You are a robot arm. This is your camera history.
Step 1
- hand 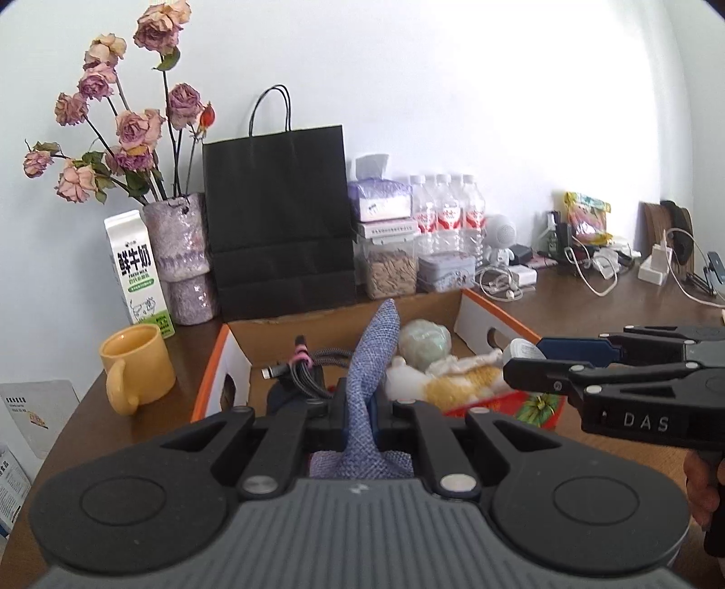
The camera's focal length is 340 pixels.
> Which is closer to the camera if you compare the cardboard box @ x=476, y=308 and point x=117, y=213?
the cardboard box @ x=476, y=308
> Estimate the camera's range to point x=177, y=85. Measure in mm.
387 millimetres
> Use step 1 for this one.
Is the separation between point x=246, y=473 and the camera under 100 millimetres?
yes
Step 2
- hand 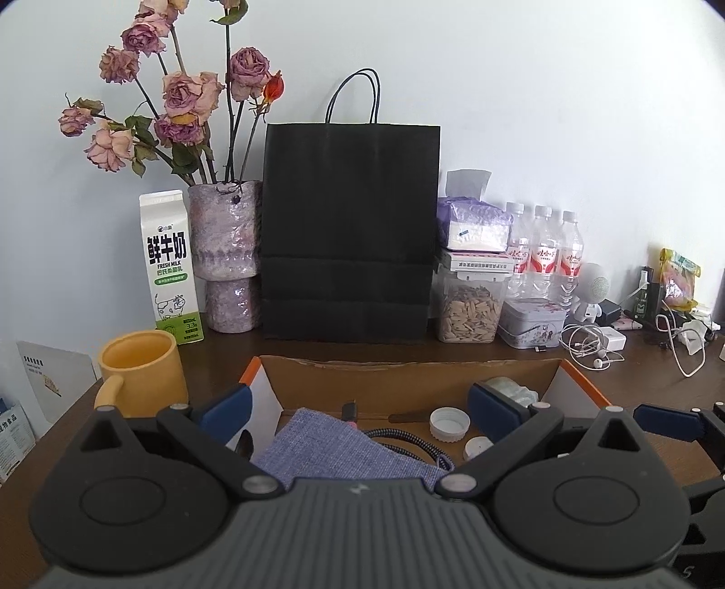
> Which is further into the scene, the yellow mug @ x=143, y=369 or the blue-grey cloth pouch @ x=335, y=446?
the yellow mug
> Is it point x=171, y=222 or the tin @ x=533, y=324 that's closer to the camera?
point x=171, y=222
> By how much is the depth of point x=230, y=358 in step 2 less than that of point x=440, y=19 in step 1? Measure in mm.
112 millimetres
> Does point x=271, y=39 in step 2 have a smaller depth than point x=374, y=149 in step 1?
yes
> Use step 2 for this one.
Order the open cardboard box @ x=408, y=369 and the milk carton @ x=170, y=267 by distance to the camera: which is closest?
the open cardboard box
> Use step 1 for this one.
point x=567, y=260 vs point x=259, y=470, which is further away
point x=567, y=260
